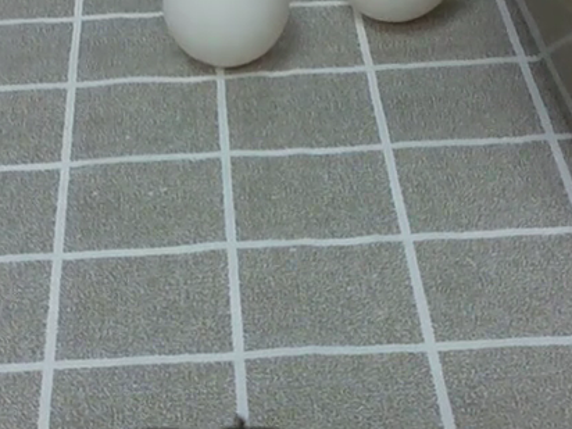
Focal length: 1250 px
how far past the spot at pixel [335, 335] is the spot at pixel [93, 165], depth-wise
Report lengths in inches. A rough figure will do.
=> Around 2in.
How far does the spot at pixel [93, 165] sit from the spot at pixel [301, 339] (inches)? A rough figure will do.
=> Around 4in.
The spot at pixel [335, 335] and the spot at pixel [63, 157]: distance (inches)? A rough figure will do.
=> Around 4in.
